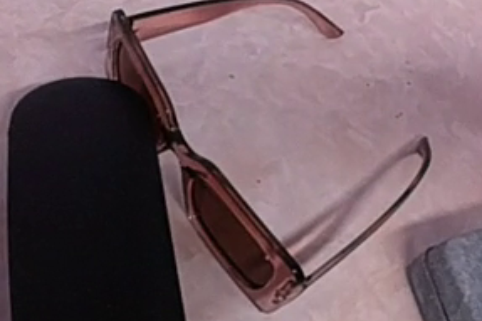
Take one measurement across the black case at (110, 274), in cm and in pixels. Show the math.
Actual span ≈ 5.8 cm
Endpoints: (10, 289), (175, 266)
Span in pixels = √((175 - 10)² + (289 - 266)²) = 167 px
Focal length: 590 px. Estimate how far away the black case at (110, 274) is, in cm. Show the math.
Distance = focal length · actual span / span in pixels = 590 · 5.8 / 167 = 20.5 cm
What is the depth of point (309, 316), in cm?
25.1
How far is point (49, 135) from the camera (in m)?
0.218
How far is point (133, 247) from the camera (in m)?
0.203
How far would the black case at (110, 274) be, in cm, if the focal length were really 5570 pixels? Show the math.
Distance = focal length · actual span / span in pixels = 5570 · 5.8 / 167 = 193.4 cm
